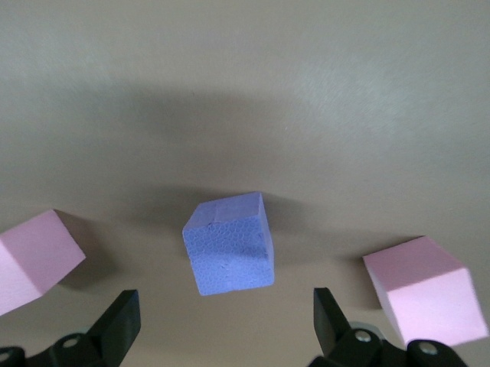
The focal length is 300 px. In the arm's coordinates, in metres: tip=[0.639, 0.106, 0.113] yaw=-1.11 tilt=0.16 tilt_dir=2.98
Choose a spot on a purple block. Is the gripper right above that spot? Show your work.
Purple block: at (227, 235)
Spot straight below the gripper: (238, 246)
Error right in the picture: about -0.008 m
Error up in the picture: about 0.008 m
Picture right, in the arm's axes = (cos(yaw), sin(yaw)) = (cos(-1.11), sin(-1.11)) = (0.445, -0.896)
Picture up, in the arm's axes = (-sin(yaw), cos(yaw)) = (0.896, 0.445)
Move = error right * picture right + error up * picture up = -0.008 * (0.445, -0.896) + 0.008 * (0.896, 0.445) = (0.004, 0.011) m
Target = tip + move = (0.639, 0.106) + (0.004, 0.011) = (0.643, 0.117) m
Length of the move = sqrt(0.004^2 + 0.011^2) = 0.012 m
Lined up (within 0.02 m)? 0.012 < 0.02, so yes
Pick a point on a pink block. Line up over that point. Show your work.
Pink block: at (40, 252)
Spot straight below the gripper: (238, 246)
Error right in the picture: about -0.177 m
Error up in the picture: about -0.021 m
Picture right, in the arm's axes = (cos(yaw), sin(yaw)) = (cos(-1.11), sin(-1.11)) = (0.445, -0.896)
Picture up, in the arm's axes = (-sin(yaw), cos(yaw)) = (0.896, 0.445)
Move = error right * picture right + error up * picture up = -0.177 * (0.445, -0.896) + (-0.021) * (0.896, 0.445) = (-0.098, 0.149) m
Target = tip + move = (0.639, 0.106) + (-0.098, 0.149) = (0.541, 0.255) m
Length of the move = sqrt((-0.098)^2 + 0.149^2) = 0.178 m
Lined up to begin with (within 0.02 m)? 0.178 >= 0.02, so no
